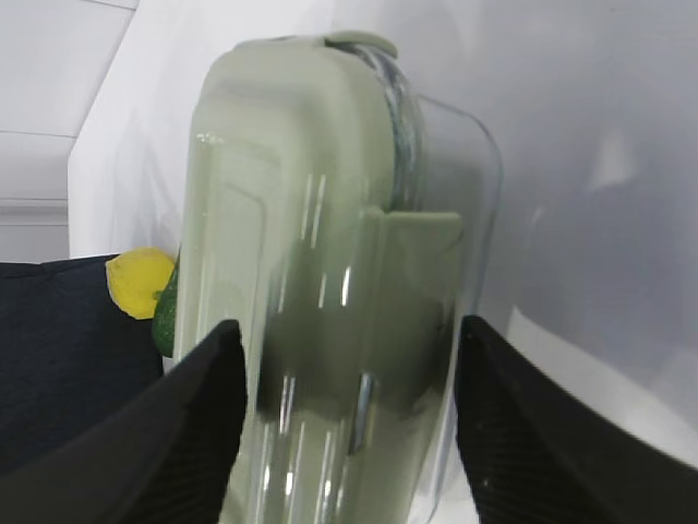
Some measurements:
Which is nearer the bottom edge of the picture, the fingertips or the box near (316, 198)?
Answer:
The fingertips.
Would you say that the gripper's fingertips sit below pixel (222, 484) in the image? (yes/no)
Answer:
No.
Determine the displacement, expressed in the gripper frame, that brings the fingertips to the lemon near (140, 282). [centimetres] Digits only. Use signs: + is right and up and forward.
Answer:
(-13.9, -10.6, 23.3)
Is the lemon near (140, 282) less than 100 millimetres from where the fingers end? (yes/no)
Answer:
No.
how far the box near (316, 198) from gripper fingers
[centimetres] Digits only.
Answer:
3.9
